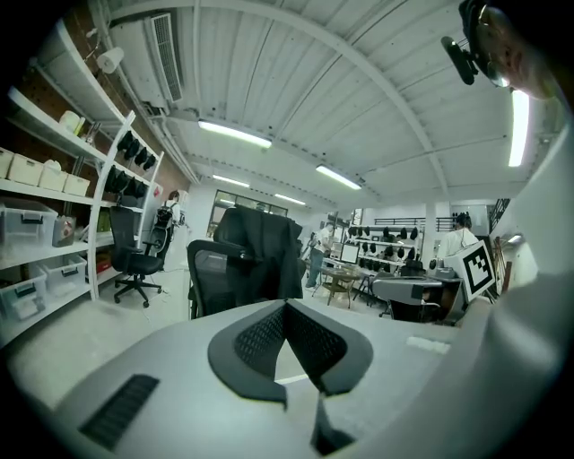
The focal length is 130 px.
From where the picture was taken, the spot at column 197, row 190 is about 4.8 meters away.
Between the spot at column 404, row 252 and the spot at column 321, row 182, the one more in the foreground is the spot at column 404, row 252.
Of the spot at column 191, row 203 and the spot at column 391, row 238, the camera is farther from the spot at column 191, row 203.
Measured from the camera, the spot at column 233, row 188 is 5.2 meters away.
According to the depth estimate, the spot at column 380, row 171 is 2.6 meters from the camera.
